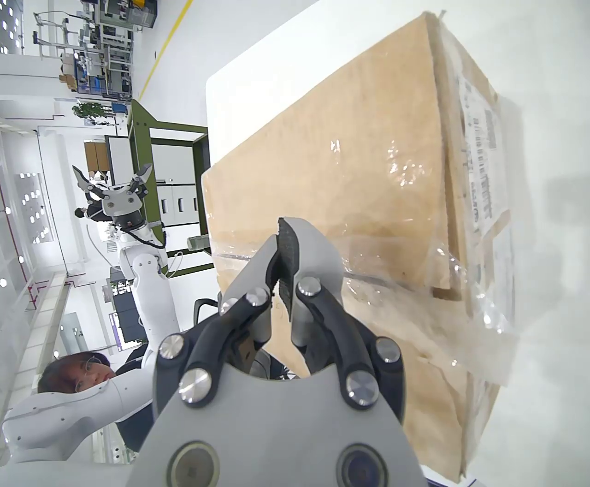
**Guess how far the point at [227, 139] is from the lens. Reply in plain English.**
Looks like 560 millimetres.

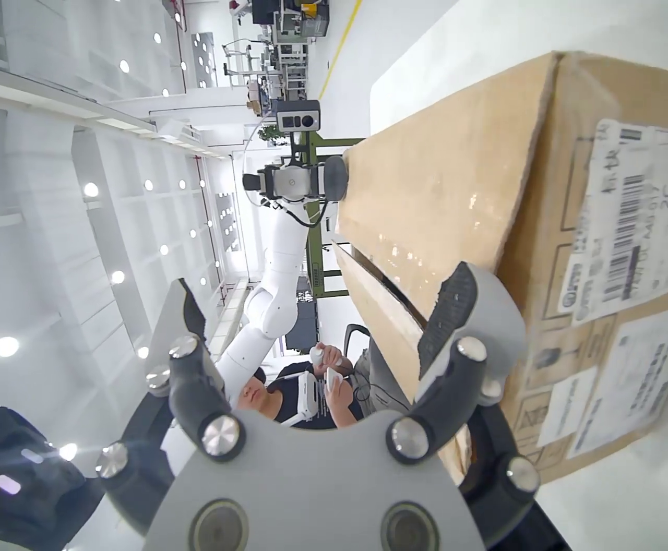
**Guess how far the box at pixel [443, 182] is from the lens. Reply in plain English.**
Looks like 130 millimetres.

